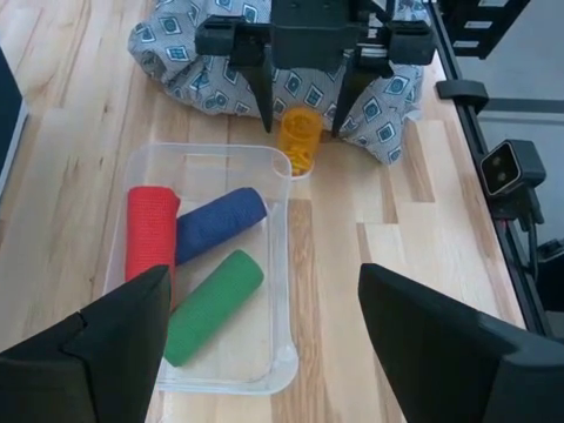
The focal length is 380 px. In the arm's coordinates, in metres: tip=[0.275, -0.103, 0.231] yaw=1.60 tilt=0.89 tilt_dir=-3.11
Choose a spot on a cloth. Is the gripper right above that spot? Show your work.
Cloth: at (201, 82)
Where the gripper would land: (249, 386)
Gap right in the image ~ -0.048 m
Gap up in the image ~ 0.278 m
Image right, in the arm's axes = (cos(yaw), sin(yaw)) = (cos(1.60), sin(1.60)) = (-0.029, 1.000)
Image up, in the arm's axes = (-sin(yaw), cos(yaw)) = (-1.000, -0.029)
Move = gap right * image right + gap up * image up = -0.048 * (-0.029, 1.000) + 0.278 * (-1.000, -0.029) = (-0.277, -0.056) m
Target = tip + move = (0.275, -0.103) + (-0.277, -0.056) = (-0.002, -0.159) m
Distance to move = sqrt((-0.277)**2 + (-0.056)**2) = 0.283 m
Lined up (within 0.02 m)? 0.283 >= 0.02, so no
